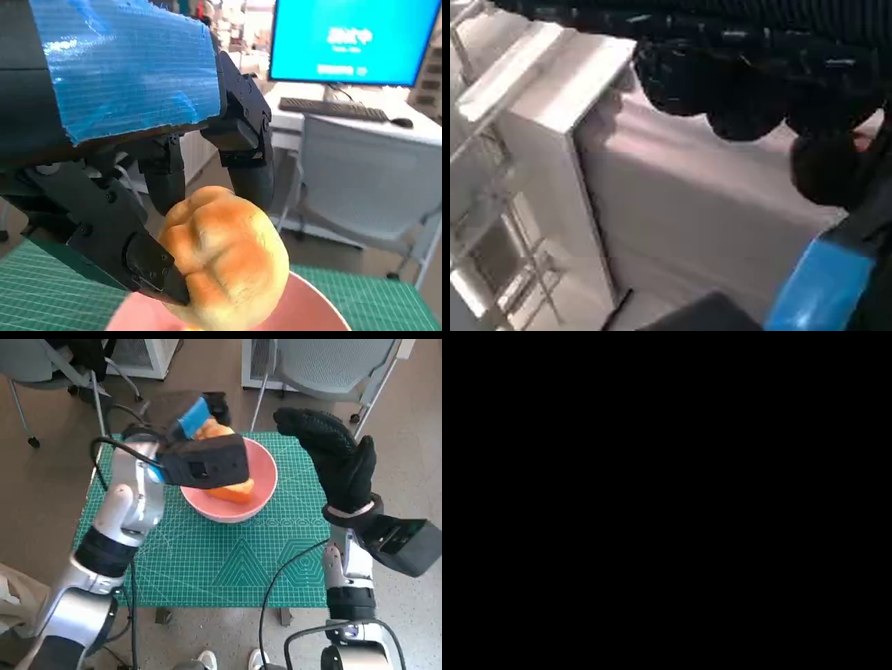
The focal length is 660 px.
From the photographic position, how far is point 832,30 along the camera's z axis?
0.065m

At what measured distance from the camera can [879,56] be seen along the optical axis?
2.57 inches

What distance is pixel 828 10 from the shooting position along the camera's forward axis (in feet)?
0.211

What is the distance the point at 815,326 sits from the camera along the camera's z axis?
18.3cm
